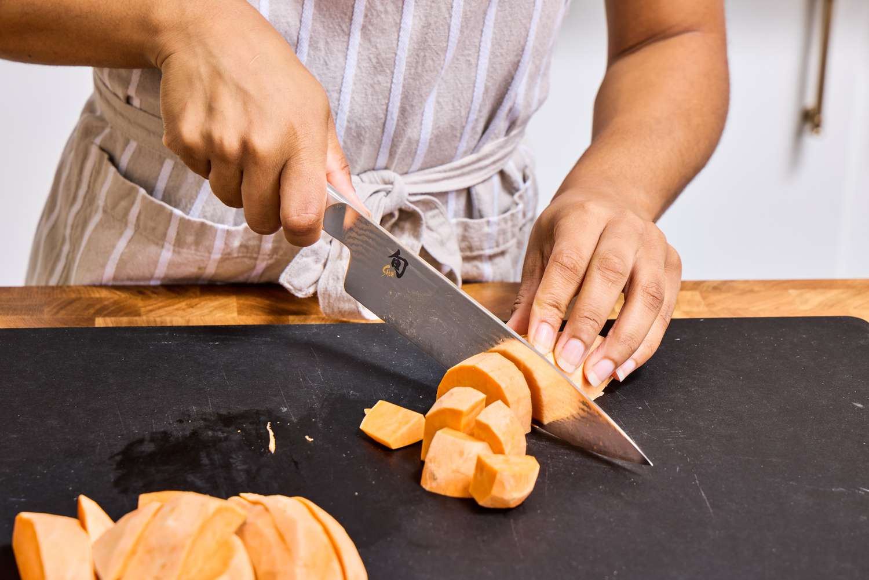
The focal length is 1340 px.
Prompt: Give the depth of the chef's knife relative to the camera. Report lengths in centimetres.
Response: 66.0 cm

